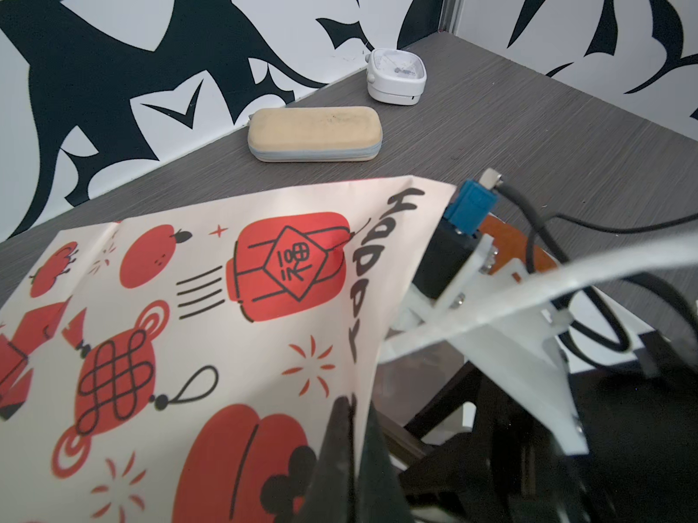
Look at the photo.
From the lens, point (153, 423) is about 13.1 cm away.
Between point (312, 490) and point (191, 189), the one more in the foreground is point (312, 490).
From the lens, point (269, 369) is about 12.5 cm away.
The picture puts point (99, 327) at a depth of 17.1 cm.
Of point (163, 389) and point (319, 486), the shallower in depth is point (319, 486).
